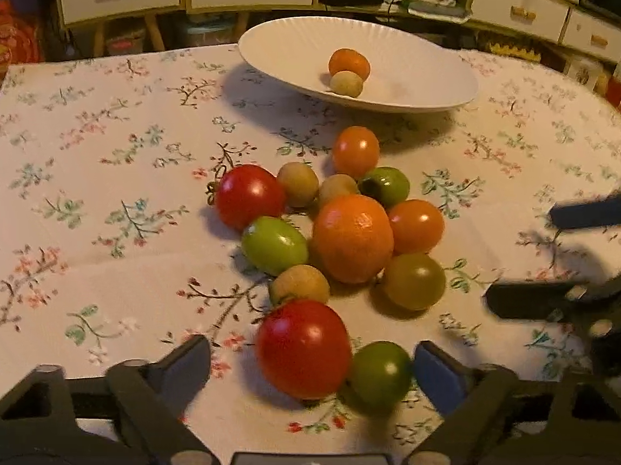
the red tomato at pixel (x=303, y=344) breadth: 35 mm
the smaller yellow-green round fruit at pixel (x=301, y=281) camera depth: 174 mm
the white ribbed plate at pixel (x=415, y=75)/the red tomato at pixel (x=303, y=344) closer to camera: The red tomato
